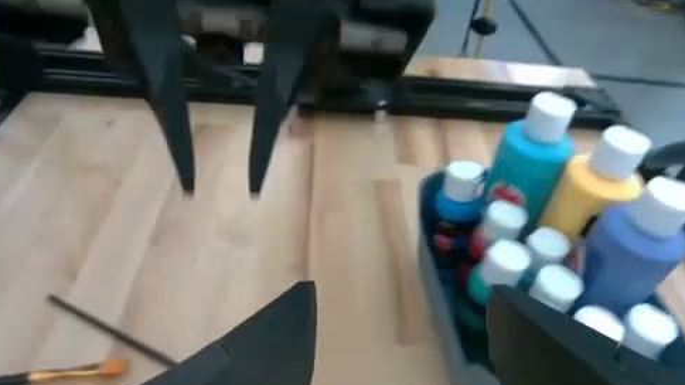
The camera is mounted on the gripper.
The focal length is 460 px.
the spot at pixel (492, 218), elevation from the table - 9.9 centimeters.
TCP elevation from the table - 21.4 centimeters.
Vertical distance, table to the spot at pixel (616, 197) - 13.9 centimeters.
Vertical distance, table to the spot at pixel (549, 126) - 15.4 centimeters.
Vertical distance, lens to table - 30.5 centimeters.
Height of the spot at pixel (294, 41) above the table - 22.5 centimeters.
